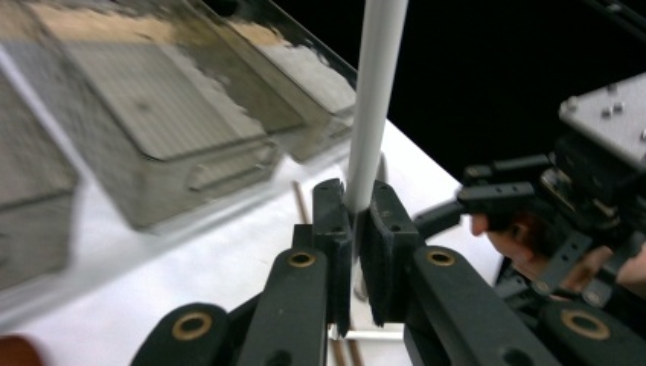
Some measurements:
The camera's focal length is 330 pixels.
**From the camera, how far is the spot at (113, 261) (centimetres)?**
About 22.0 centimetres from the camera.

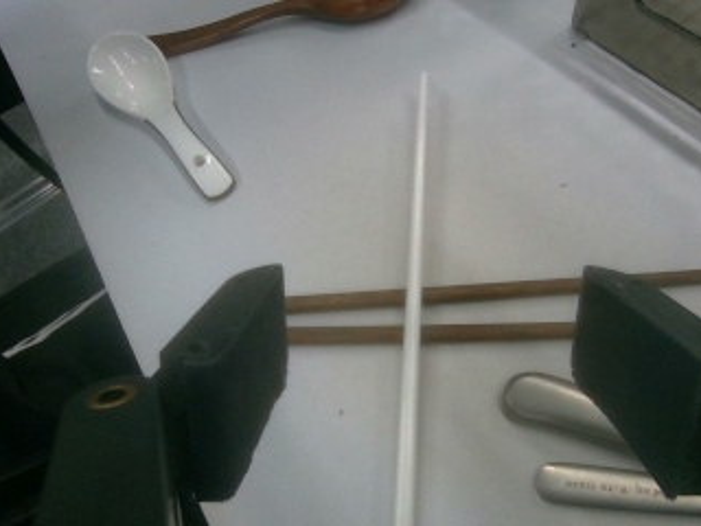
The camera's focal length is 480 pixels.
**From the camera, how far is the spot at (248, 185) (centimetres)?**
About 24.2 centimetres from the camera.

